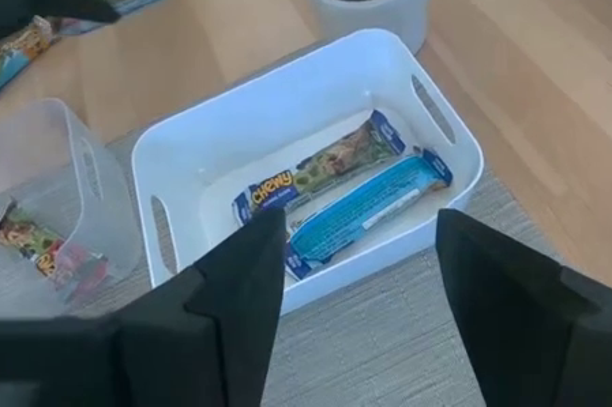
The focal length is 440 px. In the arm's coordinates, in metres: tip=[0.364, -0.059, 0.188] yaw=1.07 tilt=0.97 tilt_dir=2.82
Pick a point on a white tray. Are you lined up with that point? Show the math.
White tray: pixel (434, 121)
Going straight down, the gripper lands at: (415, 362)
Gap right in the image ≈ 0.030 m
Gap up in the image ≈ 0.135 m
Image right, in the arm's axes = (cos(yaw), sin(yaw)) = (cos(1.07), sin(1.07)) = (0.480, 0.877)
Image up, in the arm's axes = (-sin(yaw), cos(yaw)) = (-0.877, 0.480)
Move = gap right * image right + gap up * image up = 0.030 * (0.480, 0.877) + 0.135 * (-0.877, 0.480) = (-0.104, 0.091) m
New position = tip + move = (0.364, -0.059) + (-0.104, 0.091) = (0.260, 0.032) m
Length of the move = sqrt((-0.104)^2 + 0.091^2) = 0.138 m
Lined up (within 0.02 m)? 0.138 >= 0.02, so no
